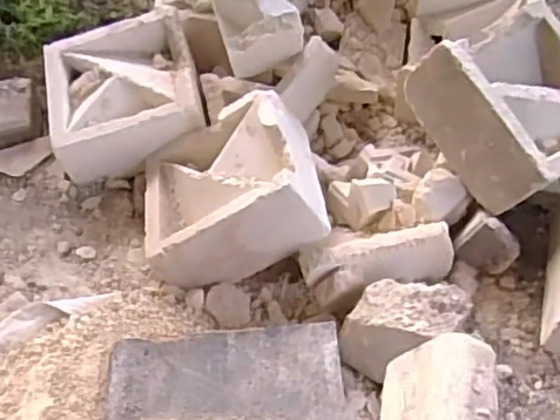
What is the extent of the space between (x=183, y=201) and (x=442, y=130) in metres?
0.328

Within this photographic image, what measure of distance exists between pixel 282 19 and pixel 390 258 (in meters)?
0.338

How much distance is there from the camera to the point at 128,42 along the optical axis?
1.000 m

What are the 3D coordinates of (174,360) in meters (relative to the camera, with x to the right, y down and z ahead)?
(-0.112, 0.160, 0.720)

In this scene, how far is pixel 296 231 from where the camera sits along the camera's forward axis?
78.6 centimetres

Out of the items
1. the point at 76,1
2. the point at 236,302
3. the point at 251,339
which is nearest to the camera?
the point at 251,339

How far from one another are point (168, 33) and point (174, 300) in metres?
0.401

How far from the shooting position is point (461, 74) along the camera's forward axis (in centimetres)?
80.3

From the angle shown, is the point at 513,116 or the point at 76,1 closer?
the point at 513,116

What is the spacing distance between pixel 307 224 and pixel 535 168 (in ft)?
0.834

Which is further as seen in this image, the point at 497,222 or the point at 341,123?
the point at 341,123

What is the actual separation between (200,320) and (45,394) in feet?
0.623

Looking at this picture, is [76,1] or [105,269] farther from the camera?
[76,1]

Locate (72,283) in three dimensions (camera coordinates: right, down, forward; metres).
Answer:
(-0.263, 0.093, 0.856)

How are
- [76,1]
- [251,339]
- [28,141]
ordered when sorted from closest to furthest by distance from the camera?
[251,339]
[28,141]
[76,1]

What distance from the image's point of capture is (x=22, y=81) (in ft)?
3.375

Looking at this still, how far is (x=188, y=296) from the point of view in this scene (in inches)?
31.96

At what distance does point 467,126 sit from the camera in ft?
2.683

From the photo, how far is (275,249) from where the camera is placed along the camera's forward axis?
80.6 centimetres

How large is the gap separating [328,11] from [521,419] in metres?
0.686

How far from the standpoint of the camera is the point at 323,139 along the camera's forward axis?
102.4 cm

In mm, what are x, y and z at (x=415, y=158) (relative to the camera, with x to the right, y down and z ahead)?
(183, -68, 964)

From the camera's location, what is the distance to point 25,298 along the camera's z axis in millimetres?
823
